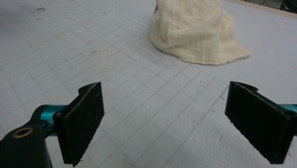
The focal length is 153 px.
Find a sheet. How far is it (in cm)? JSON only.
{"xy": [196, 31], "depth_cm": 20.6}
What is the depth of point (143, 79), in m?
0.196
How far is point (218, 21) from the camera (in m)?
0.217
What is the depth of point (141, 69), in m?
0.209
